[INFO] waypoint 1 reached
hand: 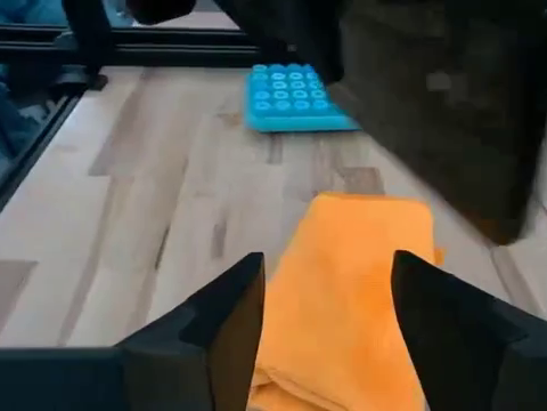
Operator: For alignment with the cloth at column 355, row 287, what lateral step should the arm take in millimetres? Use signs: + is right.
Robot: +27
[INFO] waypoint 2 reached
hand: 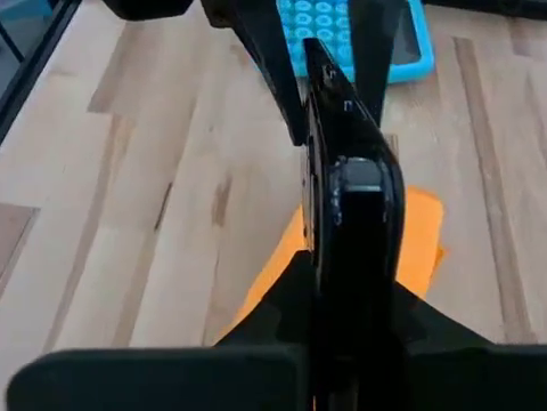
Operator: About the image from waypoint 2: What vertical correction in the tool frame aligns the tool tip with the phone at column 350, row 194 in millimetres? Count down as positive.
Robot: -37
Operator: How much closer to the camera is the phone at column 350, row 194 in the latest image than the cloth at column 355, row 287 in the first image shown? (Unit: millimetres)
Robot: 180
